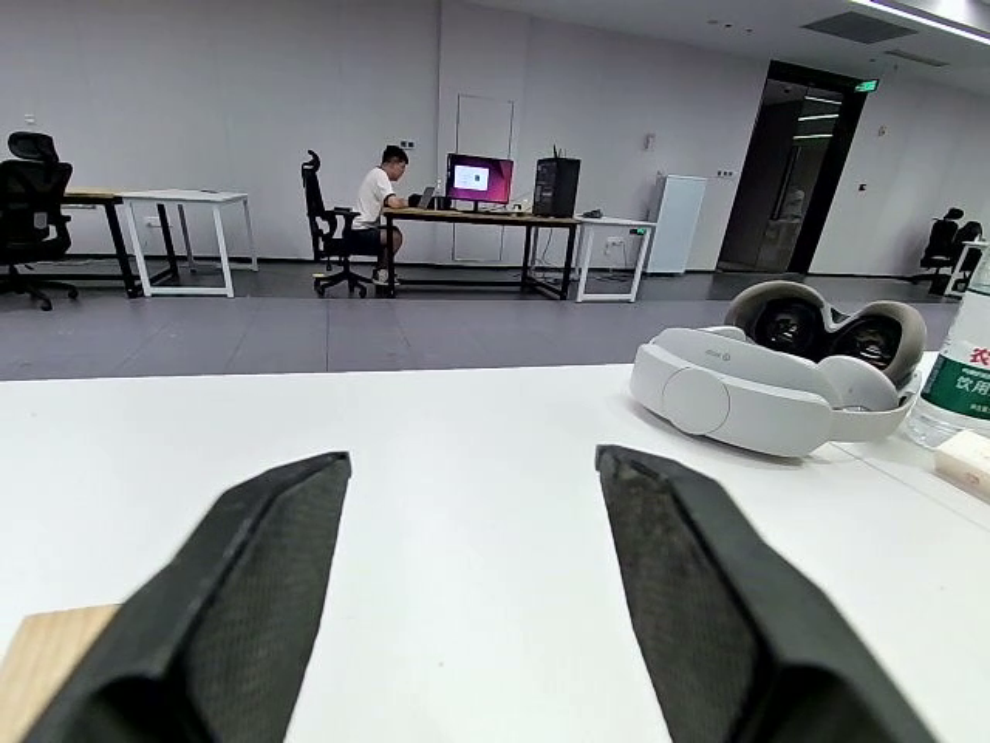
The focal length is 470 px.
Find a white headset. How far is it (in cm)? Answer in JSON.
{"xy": [723, 387], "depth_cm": 33.3}
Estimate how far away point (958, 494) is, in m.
0.320
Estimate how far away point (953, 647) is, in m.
0.201
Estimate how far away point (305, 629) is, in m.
0.079
